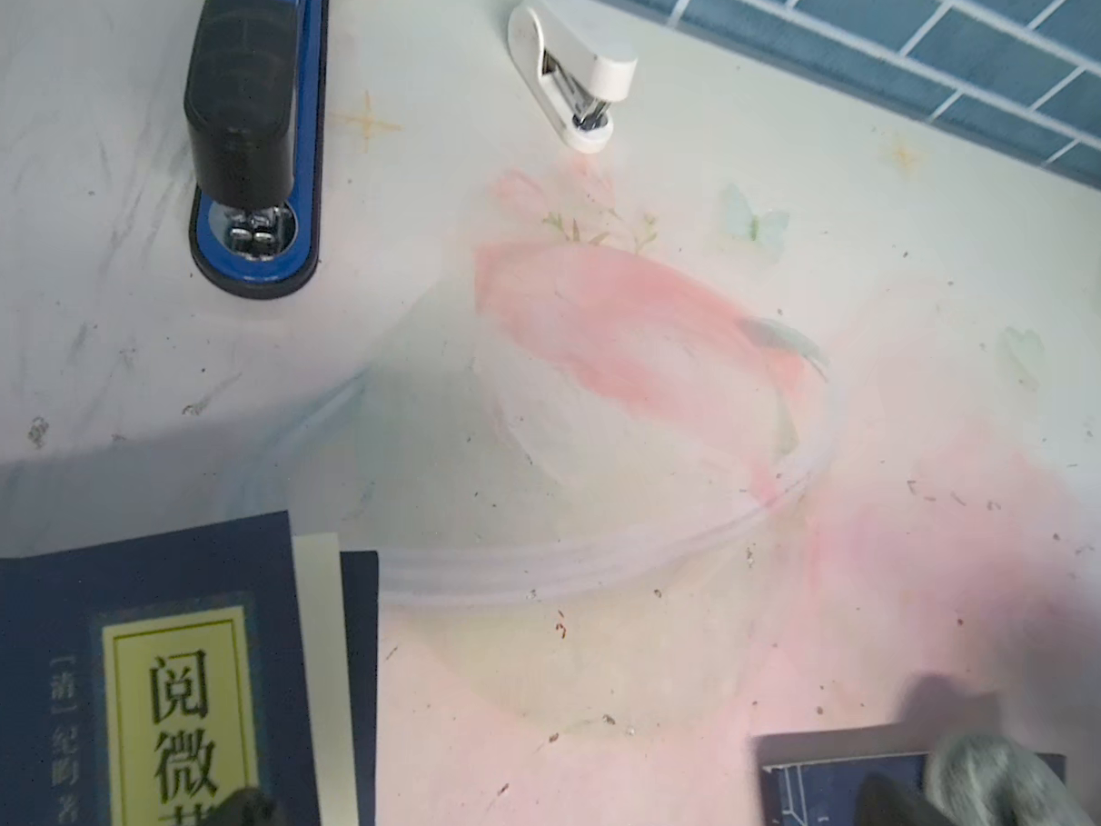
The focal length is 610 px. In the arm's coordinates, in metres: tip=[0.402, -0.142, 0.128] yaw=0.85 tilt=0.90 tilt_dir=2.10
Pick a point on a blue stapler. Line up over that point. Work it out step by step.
Blue stapler: at (256, 69)
Where the gripper would land: (438, 743)
Offset right in the image ≈ -0.075 m
Offset up in the image ≈ 0.174 m
Image right, in the arm's axes = (cos(yaw), sin(yaw)) = (cos(0.85), sin(0.85)) = (0.660, 0.751)
Image up, in the arm's axes = (-sin(yaw), cos(yaw)) = (-0.751, 0.660)
Move = offset right · image right + offset up · image up = -0.075 · (0.660, 0.751) + 0.174 · (-0.751, 0.660) = (-0.180, 0.059) m
New position = tip + move = (0.402, -0.142) + (-0.180, 0.059) = (0.222, -0.083) m
Distance to move = √((-0.180)² + 0.059²) = 0.189 m
Lined up already (within 0.02 m)? 0.189 ≥ 0.02, so no
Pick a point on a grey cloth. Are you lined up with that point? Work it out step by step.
Grey cloth: at (996, 788)
Where the gripper would land: (438, 743)
Offset right in the image ≈ 0.218 m
Offset up in the image ≈ -0.020 m
Image right, in the arm's axes = (cos(yaw), sin(yaw)) = (cos(0.85), sin(0.85)) = (0.660, 0.751)
Image up, in the arm's axes = (-sin(yaw), cos(yaw)) = (-0.751, 0.660)
Move = offset right · image right + offset up · image up = 0.218 · (0.660, 0.751) + (-0.020) · (-0.751, 0.660) = (0.159, 0.151) m
New position = tip + move = (0.402, -0.142) + (0.159, 0.151) = (0.561, 0.009) m
Distance to move = √(0.159² + 0.151²) = 0.219 m
Lined up (within 0.02 m)? 0.219 ≥ 0.02, so no
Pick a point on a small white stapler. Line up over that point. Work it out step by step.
Small white stapler: at (571, 54)
Where the gripper would land: (438, 743)
Offset right in the image ≈ 0.032 m
Offset up in the image ≈ 0.253 m
Image right, in the arm's axes = (cos(yaw), sin(yaw)) = (cos(0.85), sin(0.85)) = (0.660, 0.751)
Image up, in the arm's axes = (-sin(yaw), cos(yaw)) = (-0.751, 0.660)
Move = offset right · image right + offset up · image up = 0.032 · (0.660, 0.751) + 0.253 · (-0.751, 0.660) = (-0.169, 0.191) m
New position = tip + move = (0.402, -0.142) + (-0.169, 0.191) = (0.233, 0.049) m
Distance to move = √((-0.169)² + 0.191²) = 0.255 m
Lined up already (within 0.02 m)? 0.255 ≥ 0.02, so no
